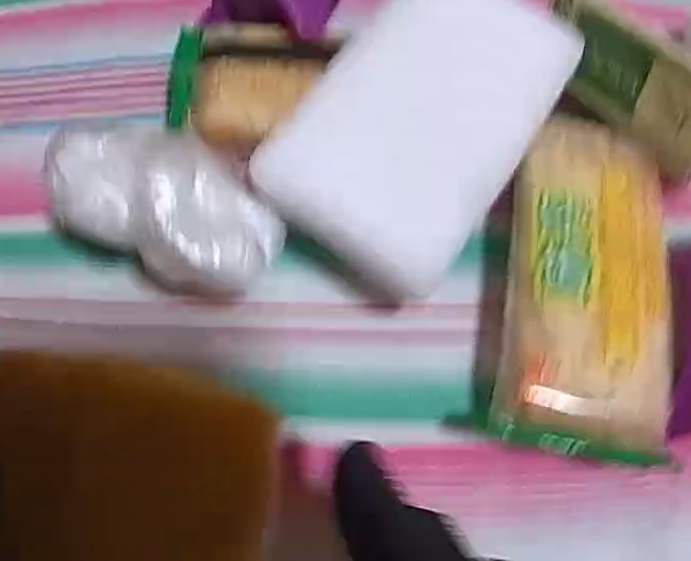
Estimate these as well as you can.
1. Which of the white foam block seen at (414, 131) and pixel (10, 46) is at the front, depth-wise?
The white foam block seen at (414, 131).
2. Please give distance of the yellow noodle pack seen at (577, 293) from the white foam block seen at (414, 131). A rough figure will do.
6 cm.
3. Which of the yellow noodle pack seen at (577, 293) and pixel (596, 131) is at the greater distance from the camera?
Pixel (596, 131).
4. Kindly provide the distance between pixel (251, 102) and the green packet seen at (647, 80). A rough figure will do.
13 cm.
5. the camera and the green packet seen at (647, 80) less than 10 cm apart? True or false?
False.
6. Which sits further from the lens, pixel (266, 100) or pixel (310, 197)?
Pixel (266, 100).
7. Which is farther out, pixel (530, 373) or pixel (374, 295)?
Pixel (374, 295).
